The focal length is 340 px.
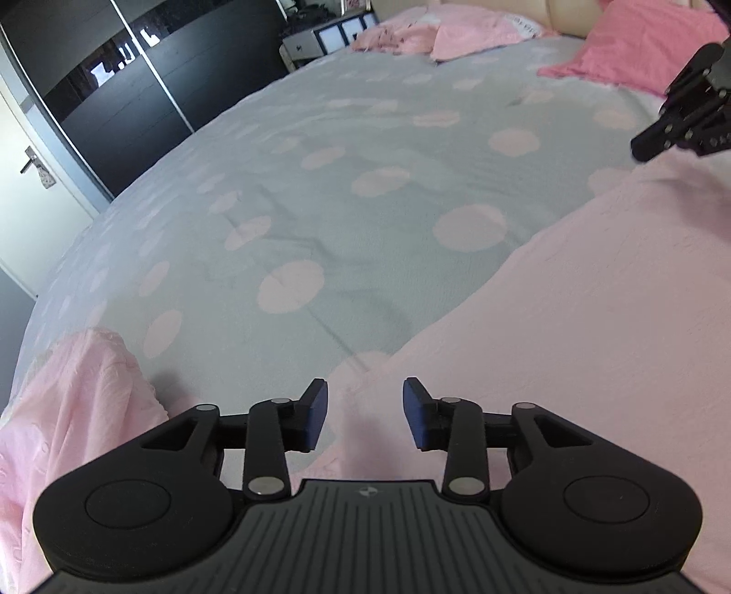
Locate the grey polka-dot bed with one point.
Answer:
(366,220)

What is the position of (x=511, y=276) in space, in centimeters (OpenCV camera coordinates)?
(11.3, -2.3, 25.5)

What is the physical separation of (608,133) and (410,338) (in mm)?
387

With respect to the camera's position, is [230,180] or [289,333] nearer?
[289,333]

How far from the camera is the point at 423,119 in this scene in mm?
475

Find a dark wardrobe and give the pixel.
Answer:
(137, 82)

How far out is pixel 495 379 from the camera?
0.209 meters

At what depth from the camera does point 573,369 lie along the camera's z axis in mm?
194

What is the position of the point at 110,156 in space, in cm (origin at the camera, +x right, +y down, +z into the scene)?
(-157.3, -91.0, 150.8)

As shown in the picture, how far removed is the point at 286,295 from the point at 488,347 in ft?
0.641

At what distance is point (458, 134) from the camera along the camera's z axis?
16.42 inches

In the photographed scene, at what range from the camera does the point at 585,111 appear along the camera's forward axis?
14.72 inches

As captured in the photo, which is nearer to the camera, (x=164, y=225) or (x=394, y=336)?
(x=394, y=336)

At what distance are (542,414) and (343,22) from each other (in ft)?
5.792

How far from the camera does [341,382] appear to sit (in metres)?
0.248

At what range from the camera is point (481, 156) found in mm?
370

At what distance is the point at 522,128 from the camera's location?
0.384 meters

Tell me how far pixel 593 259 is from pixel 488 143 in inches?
8.83

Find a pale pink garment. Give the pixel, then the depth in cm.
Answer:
(594,329), 20.4 cm

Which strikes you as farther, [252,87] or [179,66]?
[252,87]
